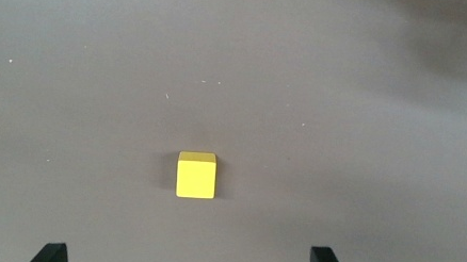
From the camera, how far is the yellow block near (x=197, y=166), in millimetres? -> The camera is 540 millimetres from the yellow block near (x=197, y=166).
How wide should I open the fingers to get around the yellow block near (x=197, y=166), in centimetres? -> About 4.9 centimetres, judging by the image.
